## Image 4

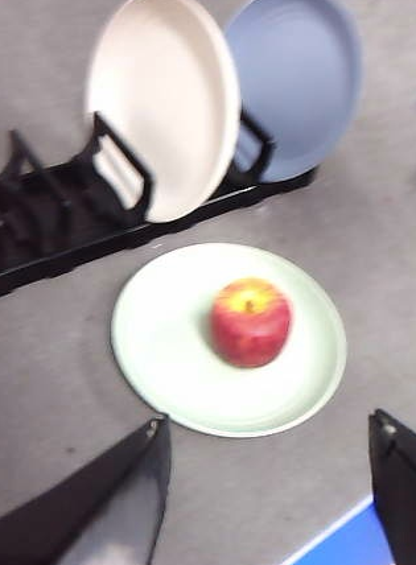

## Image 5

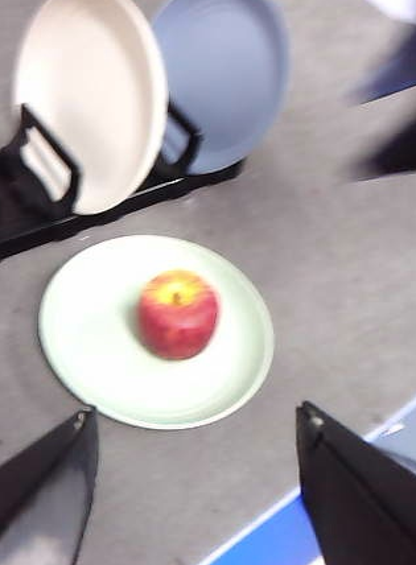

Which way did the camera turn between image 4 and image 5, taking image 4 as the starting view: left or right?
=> right
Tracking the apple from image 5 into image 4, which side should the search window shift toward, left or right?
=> right
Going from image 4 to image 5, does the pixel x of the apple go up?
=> no
